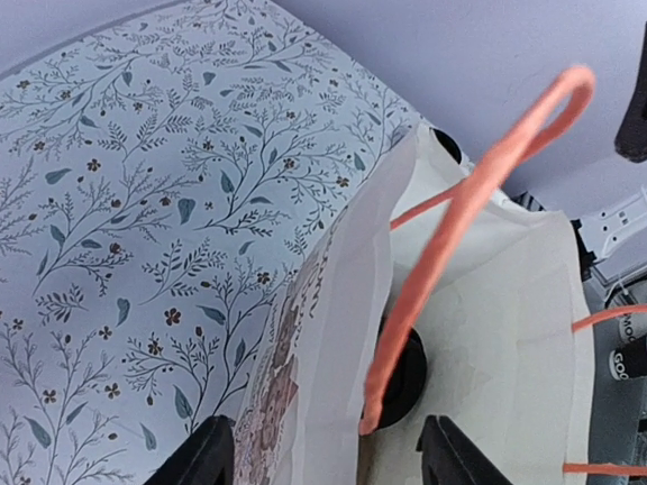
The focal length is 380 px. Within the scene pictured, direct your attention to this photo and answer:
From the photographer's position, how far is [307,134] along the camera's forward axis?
52.1cm

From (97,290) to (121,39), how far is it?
39.9 cm

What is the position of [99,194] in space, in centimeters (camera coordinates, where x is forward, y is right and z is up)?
(36.7, -24.4, 5.2)

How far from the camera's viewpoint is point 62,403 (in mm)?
267

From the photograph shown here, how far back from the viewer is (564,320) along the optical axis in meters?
0.176

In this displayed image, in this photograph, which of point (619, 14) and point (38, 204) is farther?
point (619, 14)

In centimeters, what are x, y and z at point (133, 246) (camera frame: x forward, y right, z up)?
(35.9, -19.5, -0.4)

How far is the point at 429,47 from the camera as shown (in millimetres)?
607

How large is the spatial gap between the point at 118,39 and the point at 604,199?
898mm

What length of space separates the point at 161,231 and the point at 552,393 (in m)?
0.371

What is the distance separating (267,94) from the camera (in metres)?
0.529

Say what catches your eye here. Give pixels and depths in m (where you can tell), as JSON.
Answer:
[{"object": "lid", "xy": [407, 365], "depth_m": 0.269}, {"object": "orange handle", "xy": [476, 191]}]

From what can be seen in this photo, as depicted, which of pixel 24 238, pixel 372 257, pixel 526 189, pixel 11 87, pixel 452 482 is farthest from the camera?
pixel 526 189

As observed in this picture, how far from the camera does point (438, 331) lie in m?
0.277

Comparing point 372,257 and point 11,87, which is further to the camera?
point 11,87

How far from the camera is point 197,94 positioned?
1.573 ft

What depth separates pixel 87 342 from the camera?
0.989 feet

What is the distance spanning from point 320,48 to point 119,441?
26.11 inches
